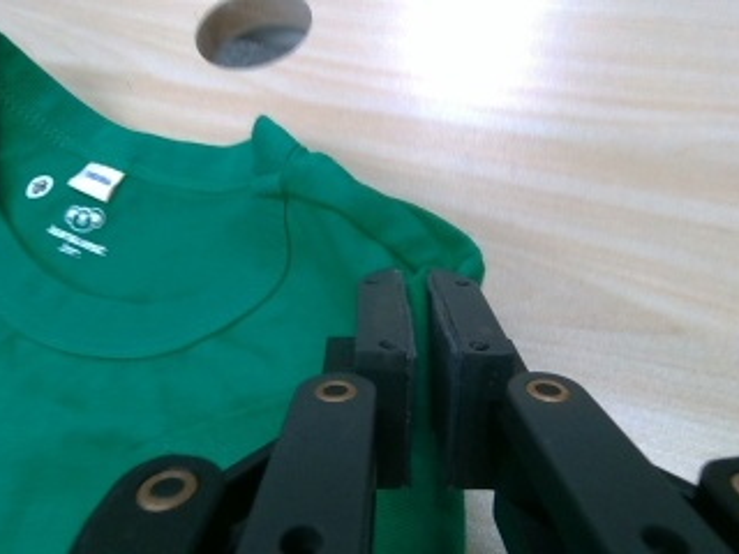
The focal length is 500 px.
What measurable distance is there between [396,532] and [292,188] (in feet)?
0.299

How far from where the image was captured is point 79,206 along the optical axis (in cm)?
16.9

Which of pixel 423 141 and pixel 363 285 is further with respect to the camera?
pixel 423 141

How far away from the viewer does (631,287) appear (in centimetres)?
14.3

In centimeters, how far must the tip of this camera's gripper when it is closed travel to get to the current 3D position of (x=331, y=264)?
2.8

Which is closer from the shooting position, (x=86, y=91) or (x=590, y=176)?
(x=590, y=176)

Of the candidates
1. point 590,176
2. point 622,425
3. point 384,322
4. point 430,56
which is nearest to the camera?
point 384,322

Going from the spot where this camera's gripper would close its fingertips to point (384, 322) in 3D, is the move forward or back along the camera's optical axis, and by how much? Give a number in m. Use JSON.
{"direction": "back", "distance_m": 0.030}

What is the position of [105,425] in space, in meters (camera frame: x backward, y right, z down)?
(-0.123, -0.065, 0.037)

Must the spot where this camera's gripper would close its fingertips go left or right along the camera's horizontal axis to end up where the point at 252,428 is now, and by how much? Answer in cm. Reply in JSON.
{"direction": "left", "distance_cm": 3.5}

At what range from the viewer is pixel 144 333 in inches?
5.40

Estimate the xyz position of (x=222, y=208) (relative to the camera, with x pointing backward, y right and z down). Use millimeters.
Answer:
(-160, -47, -22)

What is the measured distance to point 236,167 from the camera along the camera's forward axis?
16.5 cm

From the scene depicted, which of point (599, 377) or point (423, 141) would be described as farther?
point (423, 141)

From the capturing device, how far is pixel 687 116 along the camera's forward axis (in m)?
0.167

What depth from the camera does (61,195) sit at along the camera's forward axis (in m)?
0.171

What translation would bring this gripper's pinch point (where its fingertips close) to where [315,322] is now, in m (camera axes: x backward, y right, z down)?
(-0.015, -0.022, 0.005)

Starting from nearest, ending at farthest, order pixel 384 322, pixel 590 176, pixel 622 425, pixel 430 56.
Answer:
1. pixel 384 322
2. pixel 622 425
3. pixel 590 176
4. pixel 430 56

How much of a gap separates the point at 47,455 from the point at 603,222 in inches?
6.48

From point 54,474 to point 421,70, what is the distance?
173mm

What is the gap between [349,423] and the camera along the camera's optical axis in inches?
2.44

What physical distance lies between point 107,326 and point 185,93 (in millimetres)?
105

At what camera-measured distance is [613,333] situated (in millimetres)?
137

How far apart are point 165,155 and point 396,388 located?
0.136 m

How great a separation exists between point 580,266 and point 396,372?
95 millimetres

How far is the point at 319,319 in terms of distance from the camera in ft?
0.419

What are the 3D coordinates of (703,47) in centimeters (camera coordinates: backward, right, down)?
(-18.0, 12.0, -8.3)
